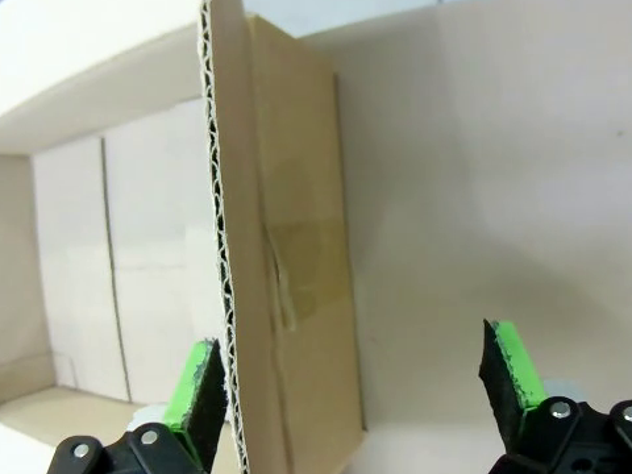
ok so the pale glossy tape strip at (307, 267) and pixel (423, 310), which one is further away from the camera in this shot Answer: Pixel (423, 310).
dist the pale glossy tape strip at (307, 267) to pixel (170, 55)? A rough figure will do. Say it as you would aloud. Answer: Six inches.
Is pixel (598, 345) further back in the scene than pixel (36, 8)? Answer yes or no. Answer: No.
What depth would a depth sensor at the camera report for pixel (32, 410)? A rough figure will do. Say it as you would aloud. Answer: Fifteen inches.
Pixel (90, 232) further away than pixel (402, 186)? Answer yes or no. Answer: Yes.
